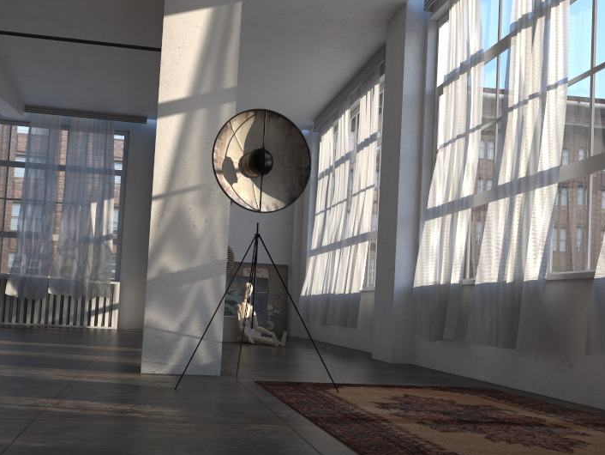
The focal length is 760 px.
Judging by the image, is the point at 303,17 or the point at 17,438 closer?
the point at 17,438

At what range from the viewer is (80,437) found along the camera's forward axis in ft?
9.34

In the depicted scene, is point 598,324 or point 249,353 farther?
point 249,353

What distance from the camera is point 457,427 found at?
11.7 ft

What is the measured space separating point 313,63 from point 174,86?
17.1ft

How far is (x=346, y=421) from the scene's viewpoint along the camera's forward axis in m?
3.58

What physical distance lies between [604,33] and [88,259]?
33.8 ft

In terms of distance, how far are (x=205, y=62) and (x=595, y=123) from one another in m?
2.88

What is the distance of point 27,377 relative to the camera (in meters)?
4.87

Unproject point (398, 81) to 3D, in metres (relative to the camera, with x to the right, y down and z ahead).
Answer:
(1.08, -1.63, 8.58)

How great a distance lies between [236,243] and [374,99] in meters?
5.31

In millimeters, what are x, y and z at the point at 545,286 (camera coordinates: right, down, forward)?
(1769, 428, 5508)

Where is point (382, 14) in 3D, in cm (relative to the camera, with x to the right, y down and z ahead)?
(92, -245, 888)

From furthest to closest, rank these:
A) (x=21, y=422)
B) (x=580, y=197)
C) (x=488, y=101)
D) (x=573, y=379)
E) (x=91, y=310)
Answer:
(x=91, y=310) → (x=488, y=101) → (x=580, y=197) → (x=573, y=379) → (x=21, y=422)

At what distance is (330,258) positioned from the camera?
11.8m

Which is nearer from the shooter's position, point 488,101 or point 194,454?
point 194,454

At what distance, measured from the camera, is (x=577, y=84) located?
5542 millimetres

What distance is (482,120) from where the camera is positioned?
23.4 feet

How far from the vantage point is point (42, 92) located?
1298cm

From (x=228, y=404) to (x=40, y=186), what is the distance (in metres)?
11.0

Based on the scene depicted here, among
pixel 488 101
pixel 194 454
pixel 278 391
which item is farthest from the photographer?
pixel 488 101

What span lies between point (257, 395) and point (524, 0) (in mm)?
3840

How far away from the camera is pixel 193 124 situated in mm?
5807
